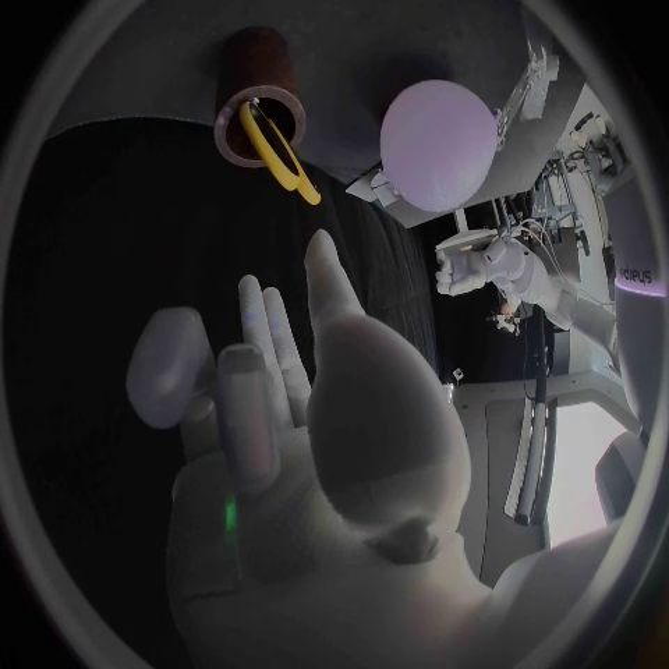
depth check: the spot at pixel x=339, y=155 beyond the spot at pixel x=211, y=304? (yes/no) Answer: no
Judging from the image, how far is the spot at pixel x=285, y=248 from the spot at pixel x=397, y=198? A rough figure will do. Answer: 0.41 m
delta depth the spot at pixel x=484, y=234 vs the spot at pixel x=285, y=248? A rough figure will do. Answer: 0.44 m
